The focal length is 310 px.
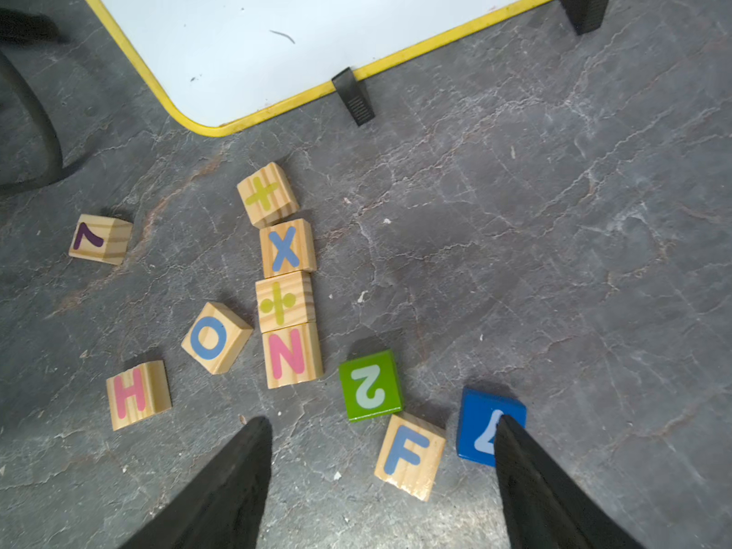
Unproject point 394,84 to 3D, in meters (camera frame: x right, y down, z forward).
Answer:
(0.020, -0.123, 0.209)

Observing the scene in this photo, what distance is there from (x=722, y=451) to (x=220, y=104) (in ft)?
1.072

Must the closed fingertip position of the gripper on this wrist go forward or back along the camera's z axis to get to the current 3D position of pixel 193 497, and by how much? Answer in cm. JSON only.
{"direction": "back", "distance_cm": 3.3}

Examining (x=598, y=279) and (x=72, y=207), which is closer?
(x=598, y=279)

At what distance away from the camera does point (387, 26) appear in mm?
181

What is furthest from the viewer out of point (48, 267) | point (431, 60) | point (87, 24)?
point (87, 24)

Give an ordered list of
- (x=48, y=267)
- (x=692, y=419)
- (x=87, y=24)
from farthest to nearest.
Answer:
(x=87, y=24)
(x=48, y=267)
(x=692, y=419)

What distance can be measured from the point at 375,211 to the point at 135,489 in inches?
8.87

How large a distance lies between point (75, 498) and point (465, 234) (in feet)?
0.977

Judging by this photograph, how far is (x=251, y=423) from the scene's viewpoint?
91 millimetres

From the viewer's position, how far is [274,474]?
7.41 inches

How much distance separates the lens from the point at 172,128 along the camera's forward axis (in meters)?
0.245

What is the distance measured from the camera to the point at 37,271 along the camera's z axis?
25.2 cm

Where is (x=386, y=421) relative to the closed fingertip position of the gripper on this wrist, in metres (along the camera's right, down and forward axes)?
(0.006, 0.030, 0.081)

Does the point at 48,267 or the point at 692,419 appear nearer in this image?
the point at 692,419

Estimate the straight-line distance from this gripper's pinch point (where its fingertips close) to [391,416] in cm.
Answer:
7.2

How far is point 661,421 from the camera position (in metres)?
0.148

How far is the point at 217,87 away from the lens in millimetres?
193

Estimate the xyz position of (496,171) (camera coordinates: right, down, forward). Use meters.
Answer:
(0.082, -0.060, 0.185)

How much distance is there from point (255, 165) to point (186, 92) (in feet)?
0.176

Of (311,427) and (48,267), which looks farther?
(48,267)

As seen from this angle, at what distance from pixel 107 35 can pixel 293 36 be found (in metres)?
0.219

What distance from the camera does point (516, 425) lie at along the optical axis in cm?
9.5

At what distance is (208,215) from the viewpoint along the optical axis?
226 millimetres

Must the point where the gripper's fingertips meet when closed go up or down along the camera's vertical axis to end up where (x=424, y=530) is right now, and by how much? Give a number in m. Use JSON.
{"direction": "down", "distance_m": 0.079}

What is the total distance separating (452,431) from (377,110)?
19.4cm

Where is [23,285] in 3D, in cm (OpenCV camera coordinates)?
(-26.4, 0.8, 25.3)
